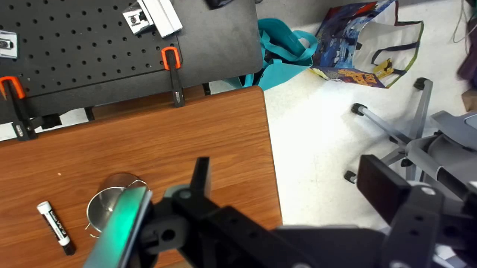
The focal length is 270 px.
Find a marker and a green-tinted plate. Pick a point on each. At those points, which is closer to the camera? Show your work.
Marker: at (56, 227), depth ~ 50.8 cm
Green-tinted plate: at (119, 227), depth ~ 9.1 cm
Compare the depths: 9.1 < 50.8
Closer: green-tinted plate
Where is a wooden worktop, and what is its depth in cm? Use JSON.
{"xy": [231, 149], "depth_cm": 55.9}
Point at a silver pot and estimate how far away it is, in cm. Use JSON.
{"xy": [104, 202], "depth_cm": 50.2}
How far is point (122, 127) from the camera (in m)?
0.499
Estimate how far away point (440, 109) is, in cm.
154.4
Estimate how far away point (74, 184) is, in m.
0.509
